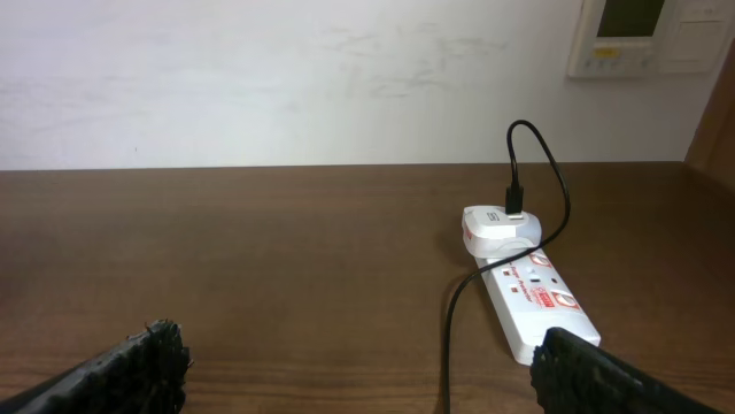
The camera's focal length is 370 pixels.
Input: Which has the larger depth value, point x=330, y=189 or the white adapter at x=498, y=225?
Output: point x=330, y=189
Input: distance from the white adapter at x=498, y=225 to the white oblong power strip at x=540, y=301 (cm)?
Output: 7.8 cm
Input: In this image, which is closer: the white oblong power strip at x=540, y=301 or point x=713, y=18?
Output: the white oblong power strip at x=540, y=301
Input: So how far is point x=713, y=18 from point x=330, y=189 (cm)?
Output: 58.6 cm
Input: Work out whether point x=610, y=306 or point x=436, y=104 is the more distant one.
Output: point x=436, y=104
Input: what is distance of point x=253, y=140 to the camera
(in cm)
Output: 60.5 cm
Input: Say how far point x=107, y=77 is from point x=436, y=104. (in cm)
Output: 50.0 cm
